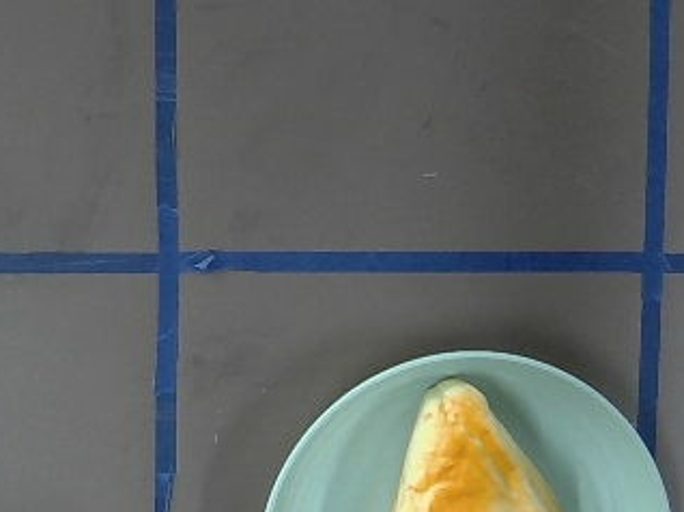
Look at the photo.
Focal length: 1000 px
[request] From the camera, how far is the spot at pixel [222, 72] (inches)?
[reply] 18.3 in
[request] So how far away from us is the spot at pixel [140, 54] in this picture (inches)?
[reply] 18.0 in
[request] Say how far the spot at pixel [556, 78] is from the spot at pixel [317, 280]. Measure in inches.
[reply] 5.9 in
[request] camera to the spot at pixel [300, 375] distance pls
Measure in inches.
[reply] 18.9 in
